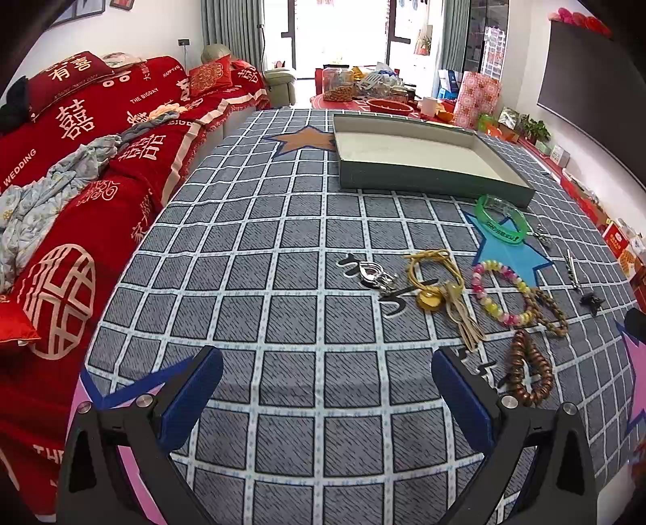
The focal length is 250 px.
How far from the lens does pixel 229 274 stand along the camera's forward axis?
19.5 cm

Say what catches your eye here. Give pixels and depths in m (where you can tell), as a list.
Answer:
- pastel bead bracelet (502, 292)
- silver charm (377, 275): 0.191 m
- red-covered sofa (101, 210)
- empty grey-green tray (436, 183): 0.258 m
- cluttered red table (375, 97)
- green bangle (502, 219)

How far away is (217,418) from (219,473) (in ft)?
0.12

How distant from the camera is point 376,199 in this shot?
10.21 inches

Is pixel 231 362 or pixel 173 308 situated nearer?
pixel 231 362

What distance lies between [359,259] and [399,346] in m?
0.08

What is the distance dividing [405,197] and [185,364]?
0.27 meters

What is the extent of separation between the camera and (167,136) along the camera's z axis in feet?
2.59

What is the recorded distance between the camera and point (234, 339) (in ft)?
0.52

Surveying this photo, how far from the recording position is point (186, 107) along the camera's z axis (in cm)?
116.6

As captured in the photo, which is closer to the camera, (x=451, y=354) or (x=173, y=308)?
(x=451, y=354)

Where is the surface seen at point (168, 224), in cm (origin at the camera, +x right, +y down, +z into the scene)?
(-17.7, -5.9, 23.6)

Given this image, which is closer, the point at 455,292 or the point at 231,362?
the point at 231,362

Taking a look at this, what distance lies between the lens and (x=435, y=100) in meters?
0.89

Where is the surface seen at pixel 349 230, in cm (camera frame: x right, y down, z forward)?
(2.1, -4.2, 22.6)

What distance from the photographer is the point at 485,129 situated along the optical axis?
6.010 ft

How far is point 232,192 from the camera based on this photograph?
0.27 meters

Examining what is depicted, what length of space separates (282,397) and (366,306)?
0.279 feet
